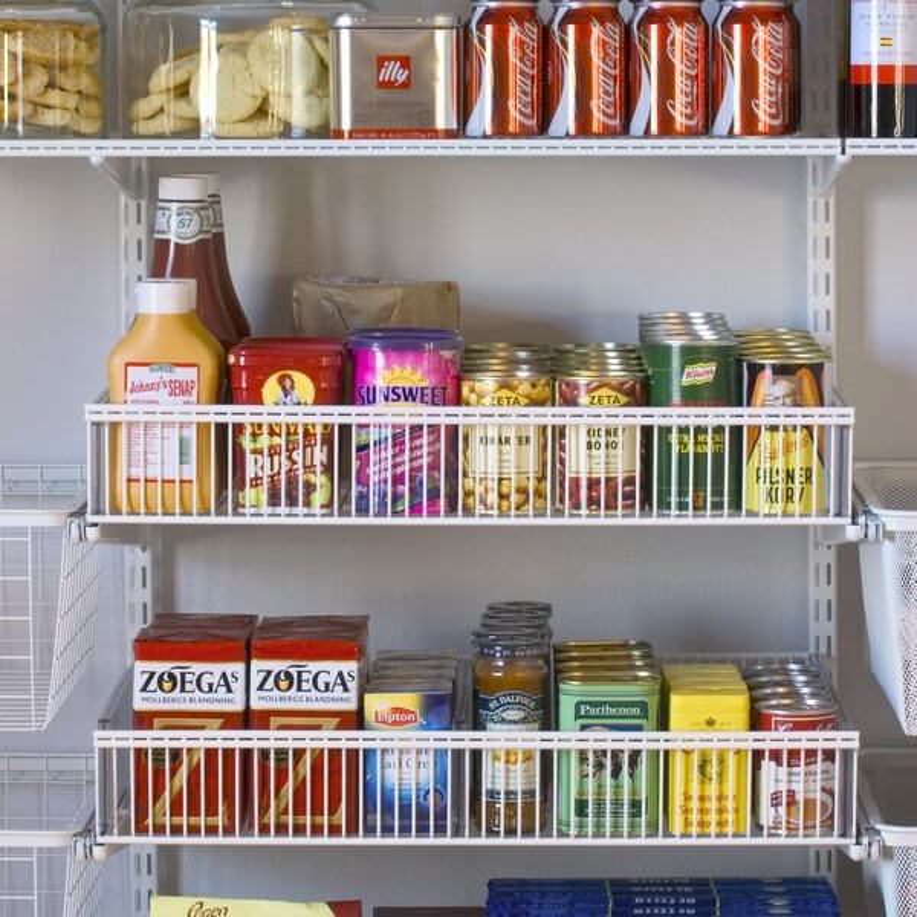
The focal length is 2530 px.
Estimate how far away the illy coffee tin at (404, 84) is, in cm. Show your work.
Opposite edges: (330, 77), (461, 77)
Actual size: about 10.8 cm
Size in the image = 461 - 330 = 131 px
Depth = focal length * actual size / size in the image = 2530 * 10.8 / 131 = 208.6 cm
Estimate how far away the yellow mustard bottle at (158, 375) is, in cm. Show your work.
Opposite edges: (164, 279), (164, 514)
Actual size: about 19.4 cm
Size in the image = 514 - 279 = 235 px
Depth = focal length * actual size / size in the image = 2530 * 19.4 / 235 = 208.9 cm
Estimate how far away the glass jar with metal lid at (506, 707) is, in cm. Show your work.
Opposite edges: (510, 632), (510, 835)
Actual size: about 17.1 cm
Size in the image = 835 - 632 = 203 px
Depth = focal length * actual size / size in the image = 2530 * 17.1 / 203 = 213.1 cm
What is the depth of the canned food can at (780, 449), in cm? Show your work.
Opposite edges: (789, 352), (788, 515)
Actual size: about 13.5 cm
Size in the image = sqrt((789 - 788)^2 + (515 - 352)^2) = 163 px
Depth = focal length * actual size / size in the image = 2530 * 13.5 / 163 = 209.5 cm
